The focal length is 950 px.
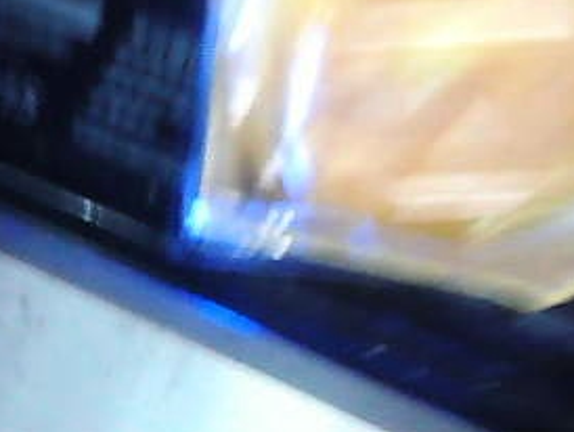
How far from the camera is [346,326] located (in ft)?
0.512

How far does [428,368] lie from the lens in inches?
6.12

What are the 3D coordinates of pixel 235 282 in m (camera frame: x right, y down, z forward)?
(-0.008, 0.011, 0.157)

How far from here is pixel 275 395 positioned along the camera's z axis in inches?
7.37

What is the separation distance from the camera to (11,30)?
0.174m

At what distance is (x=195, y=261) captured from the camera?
0.158 metres

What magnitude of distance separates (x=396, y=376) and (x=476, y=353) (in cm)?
1.3

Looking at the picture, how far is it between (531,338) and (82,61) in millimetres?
90

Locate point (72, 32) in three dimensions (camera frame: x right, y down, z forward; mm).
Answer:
(-40, -34, 174)

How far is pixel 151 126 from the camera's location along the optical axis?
0.166 meters

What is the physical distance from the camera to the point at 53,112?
16.8 cm

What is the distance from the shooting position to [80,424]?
19.0 cm

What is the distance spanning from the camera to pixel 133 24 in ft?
0.571

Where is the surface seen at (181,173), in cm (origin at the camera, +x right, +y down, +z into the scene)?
(-1.8, -0.7, 16.3)
